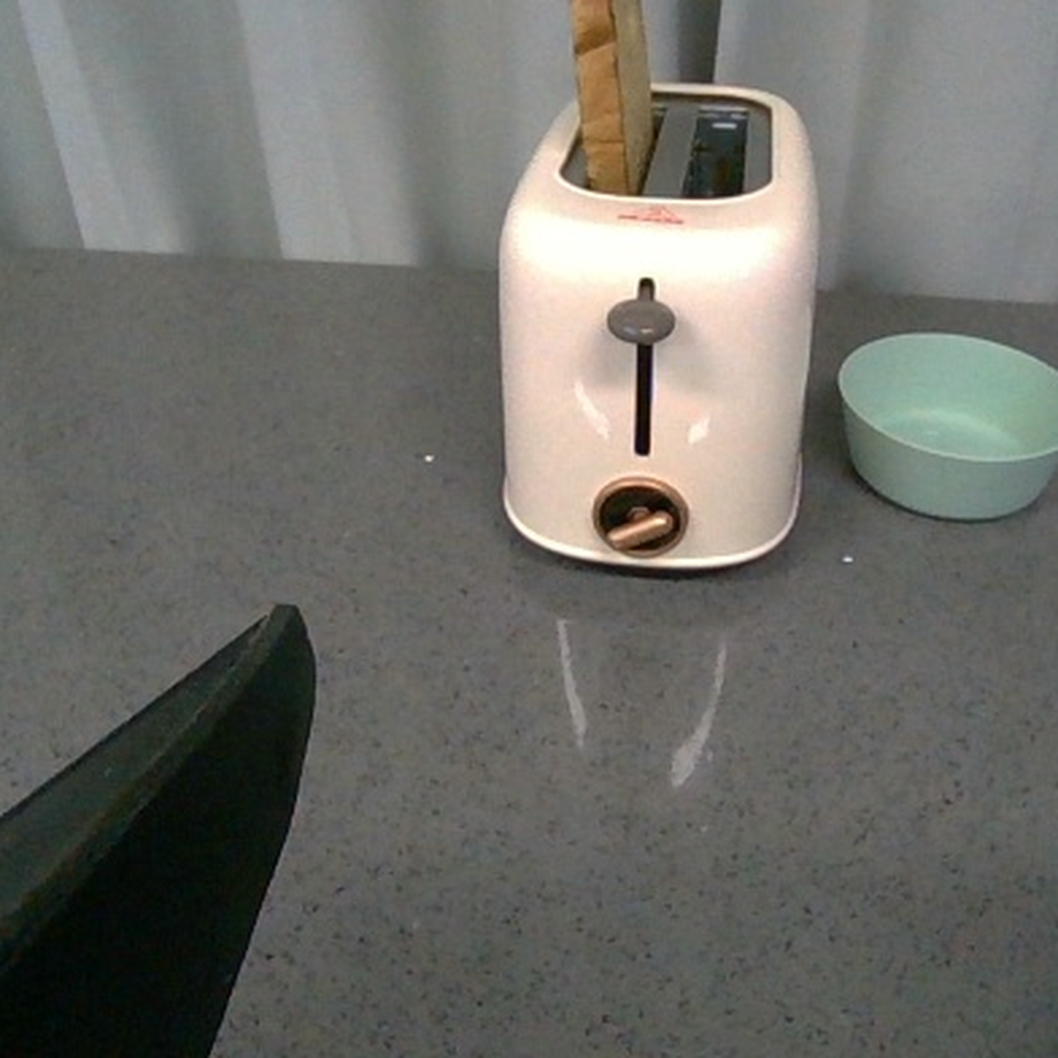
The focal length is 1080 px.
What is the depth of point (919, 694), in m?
0.421
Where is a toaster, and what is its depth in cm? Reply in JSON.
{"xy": [657, 303], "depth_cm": 38.8}
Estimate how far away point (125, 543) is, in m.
0.494
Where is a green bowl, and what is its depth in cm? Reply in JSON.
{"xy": [964, 425], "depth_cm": 58.1}
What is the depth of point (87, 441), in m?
0.567
